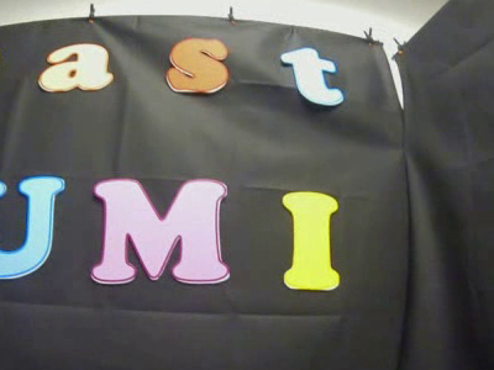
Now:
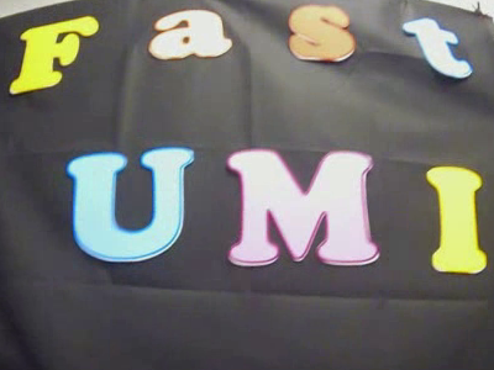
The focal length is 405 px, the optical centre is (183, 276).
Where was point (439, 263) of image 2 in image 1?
[290, 281]
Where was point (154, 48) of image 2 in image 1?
[43, 81]
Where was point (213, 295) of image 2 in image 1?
[78, 310]
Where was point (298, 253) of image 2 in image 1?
[154, 273]
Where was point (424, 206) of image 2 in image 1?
[278, 229]
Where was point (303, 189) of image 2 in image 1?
[160, 215]
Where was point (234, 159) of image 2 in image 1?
[100, 188]
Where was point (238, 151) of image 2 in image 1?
[105, 180]
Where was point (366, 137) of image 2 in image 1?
[227, 165]
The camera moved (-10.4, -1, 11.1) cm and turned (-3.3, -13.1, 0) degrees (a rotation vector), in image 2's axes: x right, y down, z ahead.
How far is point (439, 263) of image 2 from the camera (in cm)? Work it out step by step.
In image 1: (290, 281)
Lens distortion: too large to triangulate
Estimated depth: about 84.2 cm
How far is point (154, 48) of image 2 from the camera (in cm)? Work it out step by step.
In image 1: (43, 81)
Lens distortion: too large to triangulate
Estimated depth: about 104.4 cm
